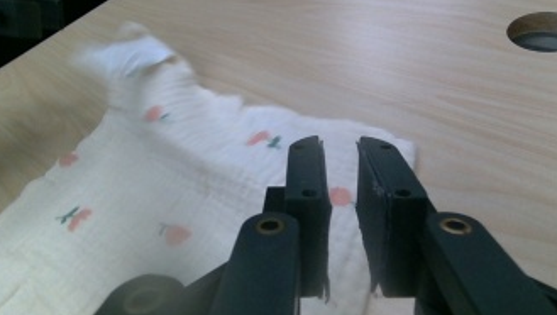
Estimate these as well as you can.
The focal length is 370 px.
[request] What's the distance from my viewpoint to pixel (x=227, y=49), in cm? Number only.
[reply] 35.8
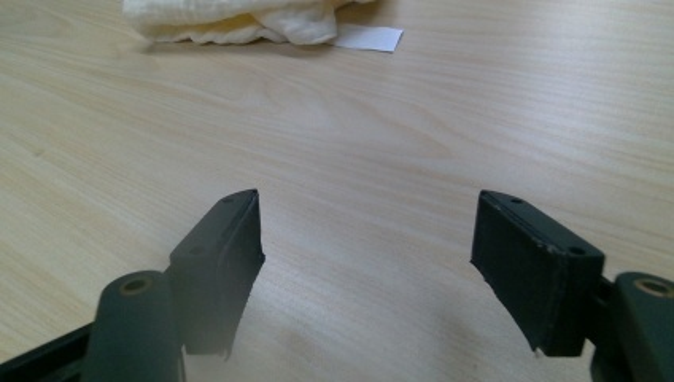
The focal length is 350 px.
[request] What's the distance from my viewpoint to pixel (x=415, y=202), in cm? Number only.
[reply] 15.1
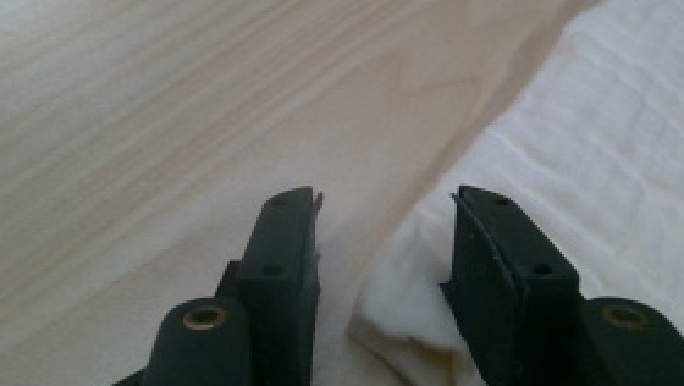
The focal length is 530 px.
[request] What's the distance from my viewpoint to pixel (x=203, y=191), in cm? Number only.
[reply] 12.1
